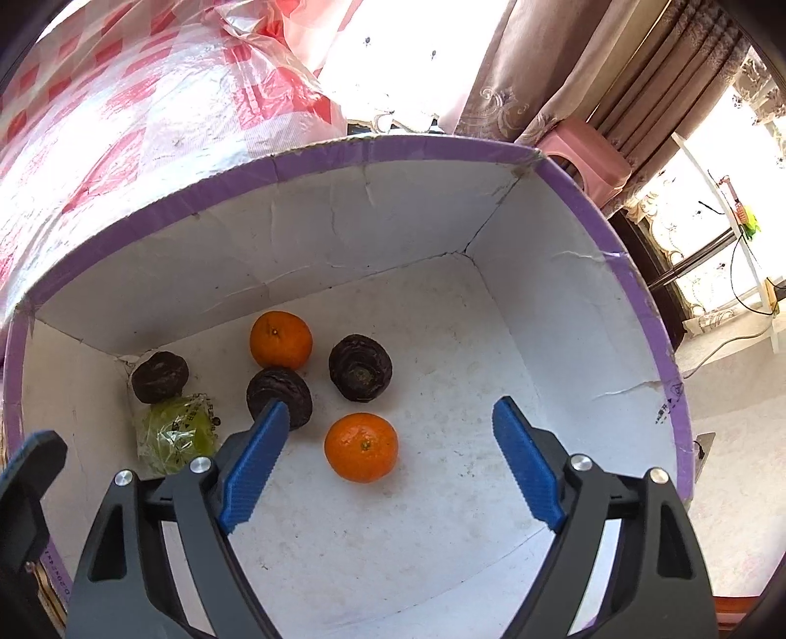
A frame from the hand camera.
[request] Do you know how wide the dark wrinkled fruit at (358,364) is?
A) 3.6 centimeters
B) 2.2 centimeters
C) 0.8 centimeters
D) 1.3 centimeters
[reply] A)
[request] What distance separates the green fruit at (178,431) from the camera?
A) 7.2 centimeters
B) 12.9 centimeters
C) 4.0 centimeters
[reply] B)
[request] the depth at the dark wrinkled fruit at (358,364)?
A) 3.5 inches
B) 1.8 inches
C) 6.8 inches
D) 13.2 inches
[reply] C)
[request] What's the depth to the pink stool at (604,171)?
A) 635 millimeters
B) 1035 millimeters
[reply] A)
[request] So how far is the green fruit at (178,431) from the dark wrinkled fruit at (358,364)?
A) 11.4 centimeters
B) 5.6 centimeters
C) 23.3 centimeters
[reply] A)
